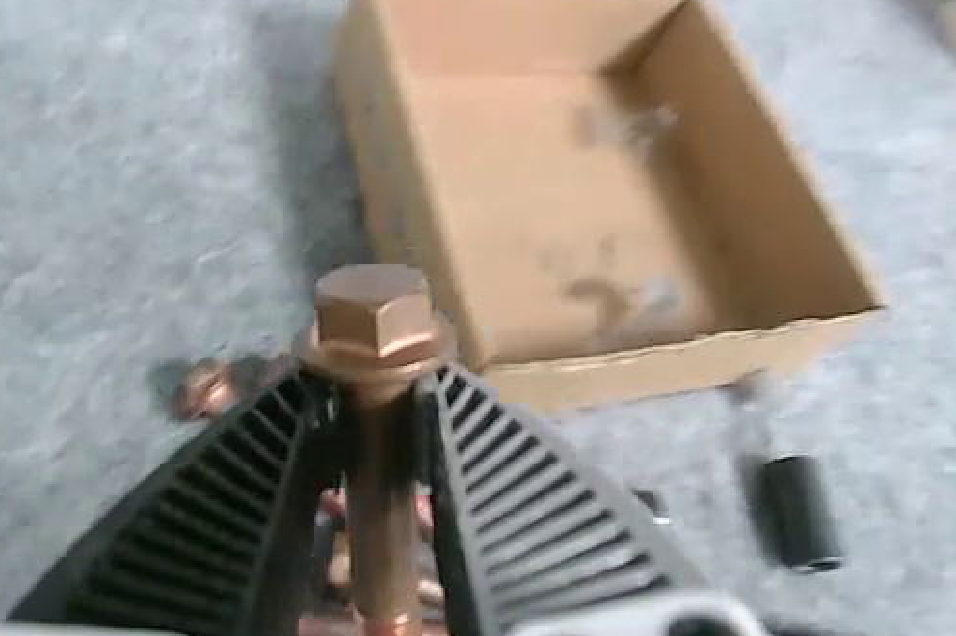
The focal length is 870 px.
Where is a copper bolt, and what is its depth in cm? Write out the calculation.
Pixel: (207, 392)
Opposite edges: (180, 392), (233, 385)
Apparent span = √((233 - 180)² + (392 - 385)²) = 53 px
Real span ≈ 1.6 cm
Distance = focal length × real span / apparent span = 870 × 1.6 / 53 = 26.3 cm
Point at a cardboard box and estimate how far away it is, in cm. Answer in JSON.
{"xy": [575, 157], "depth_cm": 36.4}
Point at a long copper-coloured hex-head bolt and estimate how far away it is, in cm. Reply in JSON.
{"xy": [378, 336], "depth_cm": 11.5}
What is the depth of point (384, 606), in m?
0.129
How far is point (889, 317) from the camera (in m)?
0.370
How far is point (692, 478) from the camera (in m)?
0.295
